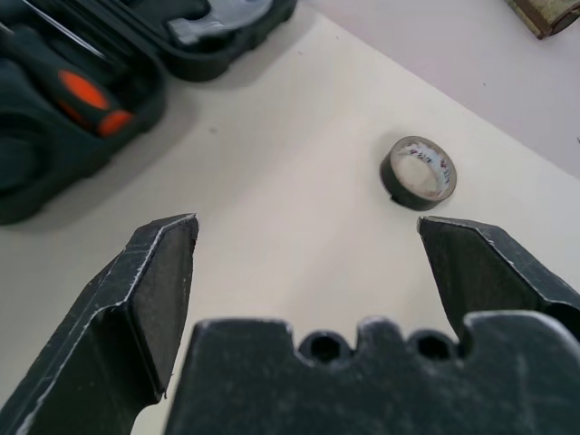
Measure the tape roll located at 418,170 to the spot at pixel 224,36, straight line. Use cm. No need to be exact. The tape roll located at 418,170 and the spot at pixel 224,36 sit about 17 centimetres from each other.
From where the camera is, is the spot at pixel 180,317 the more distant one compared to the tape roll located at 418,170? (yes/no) No.
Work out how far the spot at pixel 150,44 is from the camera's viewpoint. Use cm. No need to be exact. Along the camera's viewing axis, the spot at pixel 150,44 is 23 centimetres out.
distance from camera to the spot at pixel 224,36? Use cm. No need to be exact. The spot at pixel 224,36 lies at roughly 25 centimetres from the camera.
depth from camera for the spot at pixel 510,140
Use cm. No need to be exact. The camera is separated from the spot at pixel 510,140 by 31 centimetres.
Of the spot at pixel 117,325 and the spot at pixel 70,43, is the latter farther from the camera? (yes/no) Yes.
